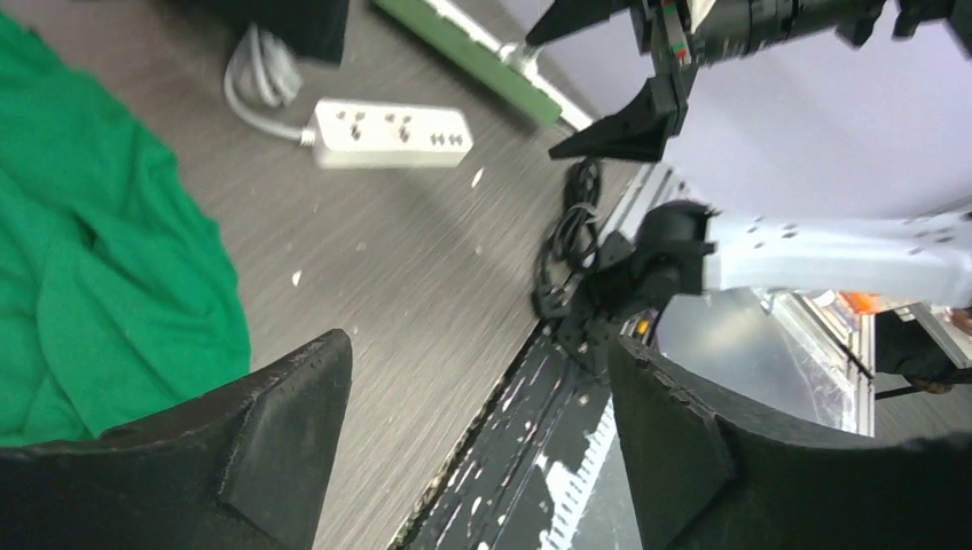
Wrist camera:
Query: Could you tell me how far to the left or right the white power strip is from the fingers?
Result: Left by 3.9 in.
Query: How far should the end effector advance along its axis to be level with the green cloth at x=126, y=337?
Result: 3.1 in.
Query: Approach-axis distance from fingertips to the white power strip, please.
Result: 12.2 in.
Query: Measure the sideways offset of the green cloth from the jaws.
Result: Left by 8.3 in.
